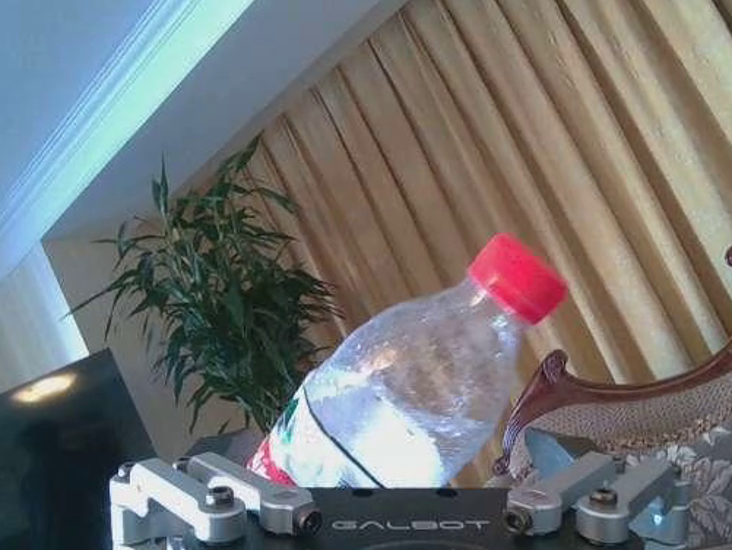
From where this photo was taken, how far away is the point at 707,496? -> Maybe 1.269 metres.
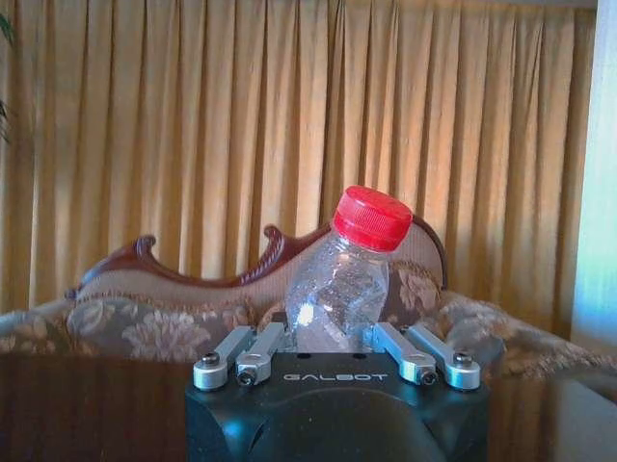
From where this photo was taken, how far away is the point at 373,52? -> Maybe 2.248 metres.
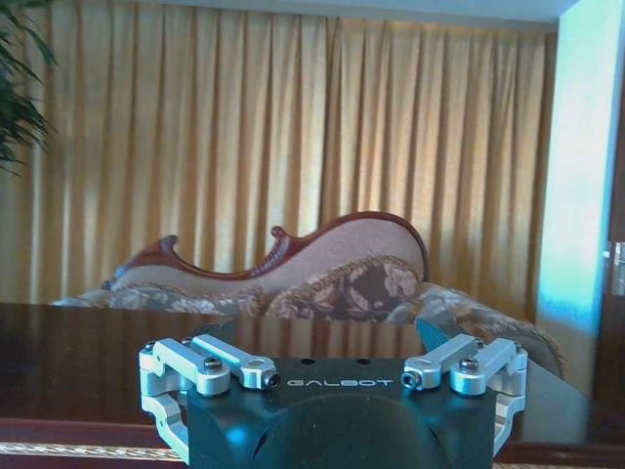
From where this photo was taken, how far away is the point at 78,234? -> Maybe 2.522 metres.
